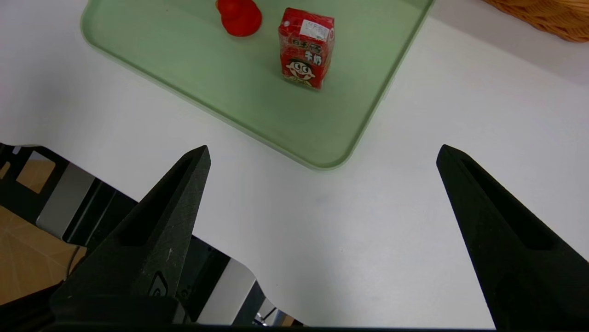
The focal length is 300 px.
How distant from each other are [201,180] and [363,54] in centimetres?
30.5

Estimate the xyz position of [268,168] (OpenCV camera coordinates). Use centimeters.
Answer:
(-3.5, 0.0, 36.1)

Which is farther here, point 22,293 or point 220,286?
point 22,293

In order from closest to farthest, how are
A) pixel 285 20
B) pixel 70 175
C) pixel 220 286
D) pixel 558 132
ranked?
pixel 285 20 < pixel 558 132 < pixel 220 286 < pixel 70 175

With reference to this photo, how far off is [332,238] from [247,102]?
192 mm

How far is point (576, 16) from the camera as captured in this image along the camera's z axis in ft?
0.953

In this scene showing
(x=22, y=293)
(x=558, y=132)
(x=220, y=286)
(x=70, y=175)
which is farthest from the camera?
(x=22, y=293)

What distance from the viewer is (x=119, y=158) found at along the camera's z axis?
1.233ft

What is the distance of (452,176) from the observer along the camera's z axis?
0.348 ft

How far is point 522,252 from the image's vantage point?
71 mm

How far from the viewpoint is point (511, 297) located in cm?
7.4

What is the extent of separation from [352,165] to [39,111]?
0.409 meters

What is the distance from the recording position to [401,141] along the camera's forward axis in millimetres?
350

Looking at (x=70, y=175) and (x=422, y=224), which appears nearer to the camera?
(x=422, y=224)

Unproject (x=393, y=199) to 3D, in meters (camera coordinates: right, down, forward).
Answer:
(0.113, 0.037, 0.348)

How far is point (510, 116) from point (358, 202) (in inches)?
7.89

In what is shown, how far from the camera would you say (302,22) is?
0.876ft

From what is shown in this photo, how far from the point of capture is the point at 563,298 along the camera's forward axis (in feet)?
0.201

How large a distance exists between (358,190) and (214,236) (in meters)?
0.182

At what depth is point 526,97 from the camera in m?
0.341

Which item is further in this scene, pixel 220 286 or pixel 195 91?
pixel 220 286

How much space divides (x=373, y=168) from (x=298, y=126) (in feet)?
0.333

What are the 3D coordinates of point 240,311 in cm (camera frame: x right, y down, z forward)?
(-8.5, 21.7, 45.0)
